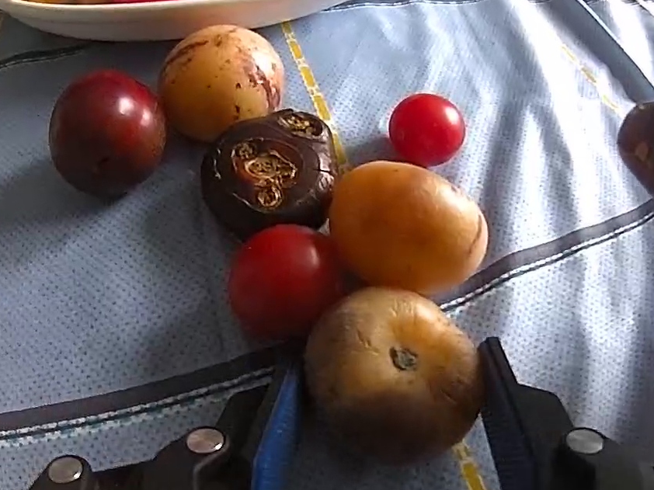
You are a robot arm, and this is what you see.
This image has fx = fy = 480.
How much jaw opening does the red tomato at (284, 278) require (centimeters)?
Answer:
3 cm.
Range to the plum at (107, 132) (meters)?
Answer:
0.12 m.
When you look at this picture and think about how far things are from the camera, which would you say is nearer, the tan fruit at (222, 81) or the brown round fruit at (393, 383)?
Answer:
The brown round fruit.
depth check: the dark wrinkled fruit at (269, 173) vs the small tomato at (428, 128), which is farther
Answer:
The small tomato.
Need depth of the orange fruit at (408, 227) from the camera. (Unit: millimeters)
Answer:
116 mm.
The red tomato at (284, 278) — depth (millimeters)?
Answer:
113 mm.
